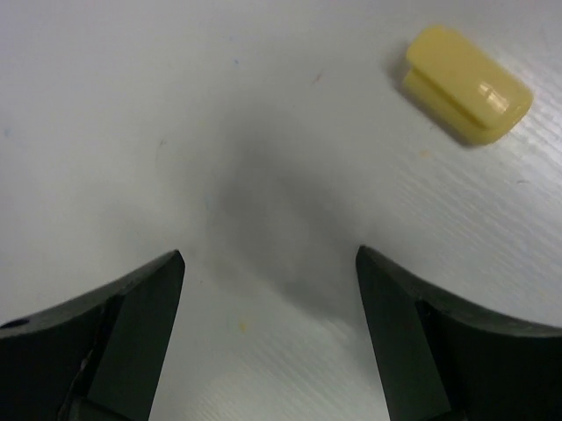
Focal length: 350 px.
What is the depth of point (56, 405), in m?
0.07
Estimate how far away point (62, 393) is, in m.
0.07
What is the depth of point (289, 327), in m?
0.17
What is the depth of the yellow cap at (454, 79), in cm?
11.7
